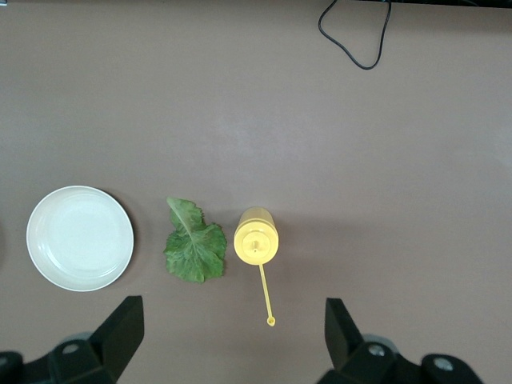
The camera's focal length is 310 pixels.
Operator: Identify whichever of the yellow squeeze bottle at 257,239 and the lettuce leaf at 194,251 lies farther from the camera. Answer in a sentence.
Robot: That's the lettuce leaf.
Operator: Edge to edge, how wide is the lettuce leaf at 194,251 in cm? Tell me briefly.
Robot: Something like 11.0 cm.
